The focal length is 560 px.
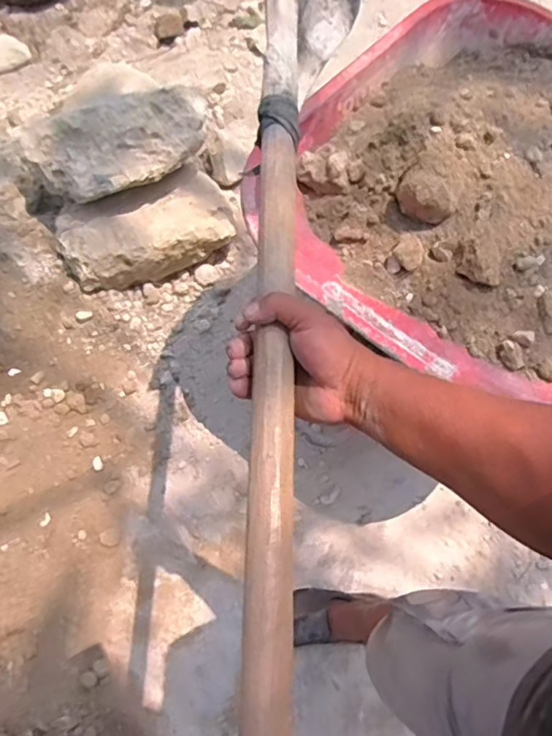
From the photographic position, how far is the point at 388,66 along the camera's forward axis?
3.333 ft

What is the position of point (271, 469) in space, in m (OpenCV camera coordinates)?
(-0.003, 0.075, 0.411)

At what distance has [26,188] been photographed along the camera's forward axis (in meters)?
1.30

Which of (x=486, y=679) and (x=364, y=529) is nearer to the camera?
(x=486, y=679)

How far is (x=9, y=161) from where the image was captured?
4.547 ft

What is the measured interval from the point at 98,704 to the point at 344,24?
1.25 metres

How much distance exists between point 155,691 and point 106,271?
87.9 centimetres

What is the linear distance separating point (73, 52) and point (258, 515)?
5.713 ft

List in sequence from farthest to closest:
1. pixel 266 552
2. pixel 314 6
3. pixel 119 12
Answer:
pixel 119 12
pixel 314 6
pixel 266 552

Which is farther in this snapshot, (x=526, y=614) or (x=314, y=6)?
(x=314, y=6)

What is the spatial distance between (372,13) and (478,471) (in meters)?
1.72

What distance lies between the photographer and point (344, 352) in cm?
43.8

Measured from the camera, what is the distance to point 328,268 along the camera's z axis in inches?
34.18

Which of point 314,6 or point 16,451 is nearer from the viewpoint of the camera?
point 314,6

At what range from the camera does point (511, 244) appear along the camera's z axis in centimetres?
84.9

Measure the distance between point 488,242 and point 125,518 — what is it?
2.955 feet

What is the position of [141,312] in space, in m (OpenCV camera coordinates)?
(-0.320, -0.132, 1.323)

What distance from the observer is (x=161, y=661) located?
112.5 centimetres

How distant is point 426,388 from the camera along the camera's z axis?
41.1cm

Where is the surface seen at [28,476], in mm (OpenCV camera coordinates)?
(-518, 227, 1168)

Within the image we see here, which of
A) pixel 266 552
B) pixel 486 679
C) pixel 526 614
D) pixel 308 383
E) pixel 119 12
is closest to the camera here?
pixel 266 552

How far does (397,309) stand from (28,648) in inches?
37.42

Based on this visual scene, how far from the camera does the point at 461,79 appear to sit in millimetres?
1042
